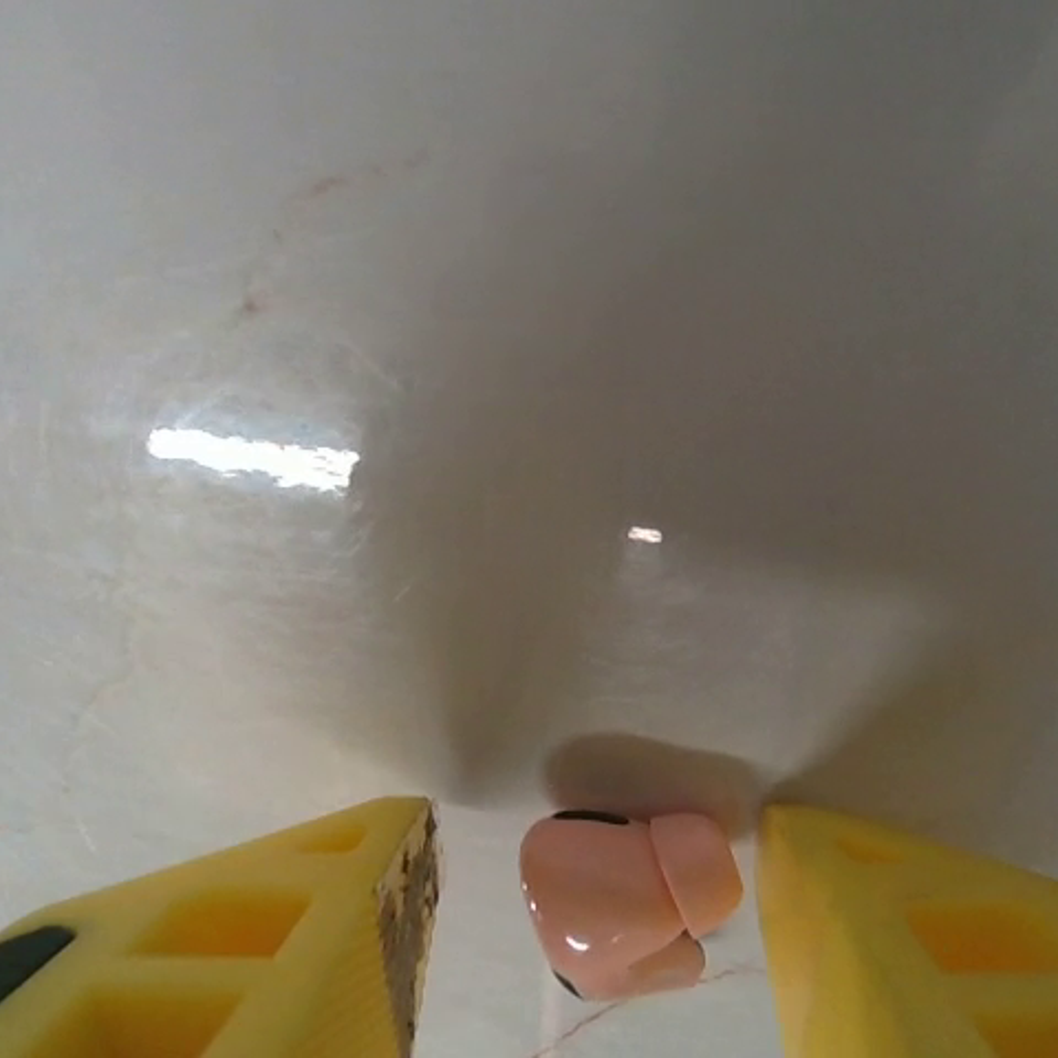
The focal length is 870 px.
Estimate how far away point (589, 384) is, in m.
0.065
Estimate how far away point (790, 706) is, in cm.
8.0
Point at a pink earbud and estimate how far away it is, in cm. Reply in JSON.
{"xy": [622, 893], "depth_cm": 8.4}
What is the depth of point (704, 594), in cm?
7.4
